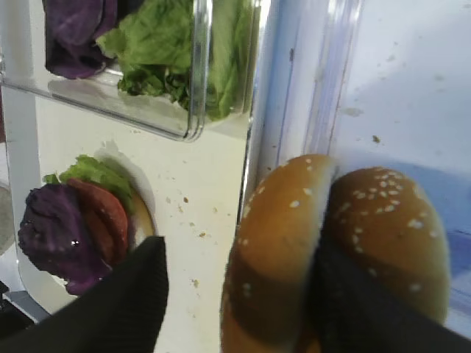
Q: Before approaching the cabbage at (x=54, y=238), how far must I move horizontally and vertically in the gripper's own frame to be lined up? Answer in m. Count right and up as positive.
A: (-0.123, -0.062)
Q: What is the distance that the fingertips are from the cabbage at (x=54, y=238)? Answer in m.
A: 0.178
